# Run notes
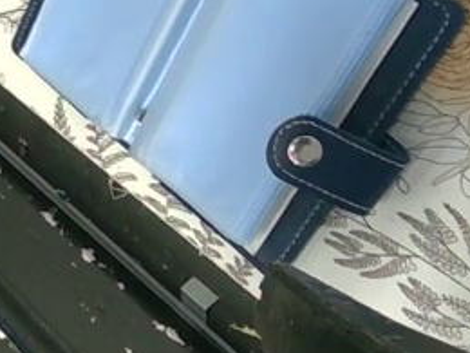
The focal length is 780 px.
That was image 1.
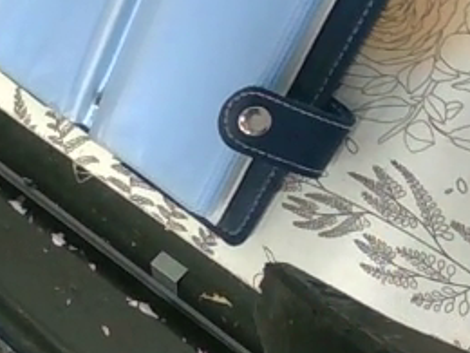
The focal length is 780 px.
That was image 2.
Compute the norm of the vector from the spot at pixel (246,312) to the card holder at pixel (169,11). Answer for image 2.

The distance is about 11.6 centimetres.

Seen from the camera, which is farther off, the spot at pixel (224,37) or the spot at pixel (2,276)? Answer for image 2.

It's the spot at pixel (2,276).

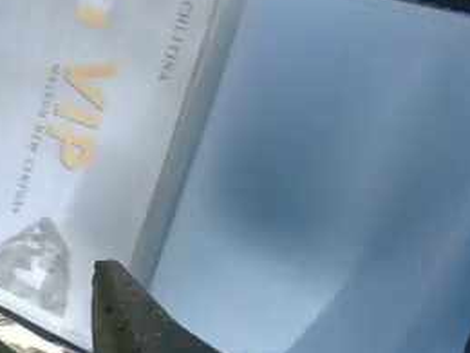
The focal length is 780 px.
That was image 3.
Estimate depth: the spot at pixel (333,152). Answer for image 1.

I'd say 24.3 centimetres.

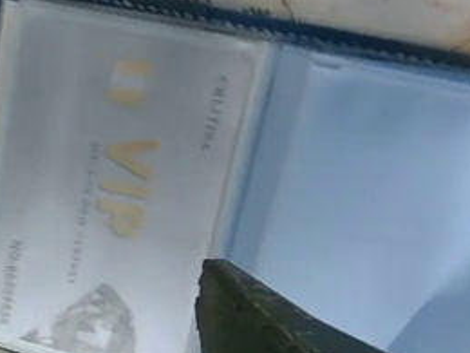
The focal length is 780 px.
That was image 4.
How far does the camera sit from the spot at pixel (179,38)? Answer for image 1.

The spot at pixel (179,38) sits about 28.4 centimetres away.

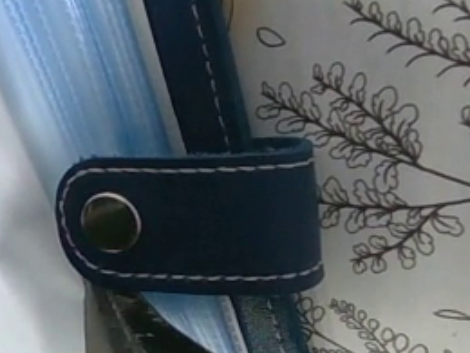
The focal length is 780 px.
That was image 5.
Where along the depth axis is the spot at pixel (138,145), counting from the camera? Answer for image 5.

Looks like 13.3 centimetres.

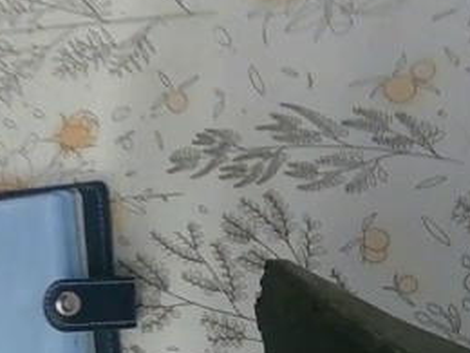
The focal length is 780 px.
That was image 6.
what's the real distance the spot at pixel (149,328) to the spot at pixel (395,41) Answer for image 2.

Estimated: 14.1 centimetres.

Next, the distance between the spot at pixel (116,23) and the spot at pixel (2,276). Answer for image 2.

Somewhere around 13.3 centimetres.

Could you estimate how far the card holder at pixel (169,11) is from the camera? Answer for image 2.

Estimated at 27.9 centimetres.

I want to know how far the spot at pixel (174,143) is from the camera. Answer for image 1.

Close to 28.6 centimetres.

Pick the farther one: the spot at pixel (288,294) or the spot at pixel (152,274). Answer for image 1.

I'd go with the spot at pixel (152,274).

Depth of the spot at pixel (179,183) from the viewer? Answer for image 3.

Close to 17.3 centimetres.

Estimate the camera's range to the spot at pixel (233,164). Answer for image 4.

Depth: 19.0 centimetres.

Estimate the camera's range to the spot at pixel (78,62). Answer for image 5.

Depth: 13.1 centimetres.

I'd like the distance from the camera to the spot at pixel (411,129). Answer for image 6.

33.1 centimetres or so.

